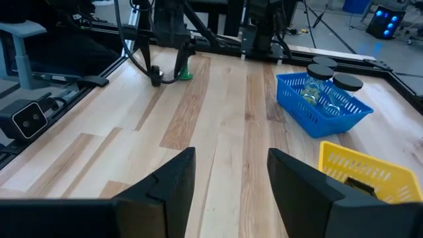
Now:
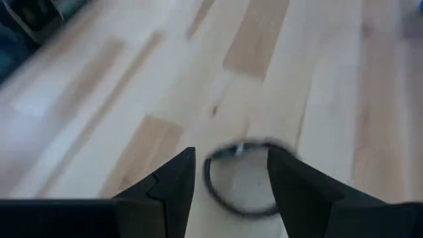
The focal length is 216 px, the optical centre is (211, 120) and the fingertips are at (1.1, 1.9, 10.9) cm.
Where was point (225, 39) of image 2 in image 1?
[161, 129]
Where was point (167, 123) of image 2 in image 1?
[123, 184]
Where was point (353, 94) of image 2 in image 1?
[241, 153]
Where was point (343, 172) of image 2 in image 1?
[235, 199]
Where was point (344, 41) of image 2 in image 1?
[235, 123]
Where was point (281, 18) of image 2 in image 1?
[198, 112]
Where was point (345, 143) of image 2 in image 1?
[236, 182]
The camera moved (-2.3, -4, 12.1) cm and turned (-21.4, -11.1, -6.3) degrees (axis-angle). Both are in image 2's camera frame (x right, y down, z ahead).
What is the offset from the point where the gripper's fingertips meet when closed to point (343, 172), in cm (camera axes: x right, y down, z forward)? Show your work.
Same point in image 1: (235, 199)
Lens distortion: small
With the camera's turn undone = (235, 199) rotated by (21.4, 11.1, 6.3) degrees = (272, 121)
Shift in x = 272 - 343 = -71 px
Pixels from centre = 272 - 211 = 61 px
Depth = (focal length * move right - pixels from centre * move ahead) / shift = (216 * (-2.3) - 61 * 12.1) / (-71) = (-496.8 - 738.1) / (-71) = -1234.9 / (-71) = 17.4 cm
Right of the camera = (x - centre x) * depth / focal length = (343 - 211) * 17.4 / 216 = 10.6 cm
Down from the camera = (y - centre y) * depth / focal length = (172 - 120) * 17.4 / 216 = 4.2 cm
Offset = (right, down, depth) - fingertips = (10.6, 4.2, 17.4) - (1.1, 1.9, 10.9) = (9.5, 2.3, 6.5) cm
Between the fingers? no
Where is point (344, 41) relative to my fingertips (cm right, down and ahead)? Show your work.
Same point in image 1: (235, 123)
Lens distortion: small
With the camera's turn undone = (235, 123) rotated by (21.4, 11.1, 6.3) degrees = (287, 43)
Shift in x = 287 - 344 = -57 px
Pixels from centre = 287 - 211 = 76 px
Depth = (focal length * move right - pixels from centre * move ahead) / shift = (216 * (-2.3) - 76 * 12.1) / (-57) = (-496.8 - 919.6) / (-57) = -1416.4 / (-57) = 24.8 cm
Right of the camera: about 15.4 cm
Down from the camera: about -9.3 cm
Offset = (right, down, depth) - fingertips = (15.4, -9.3, 24.8) - (1.1, 1.9, 10.9) = (14.3, -11.2, 13.9) cm
Between the fingers? no
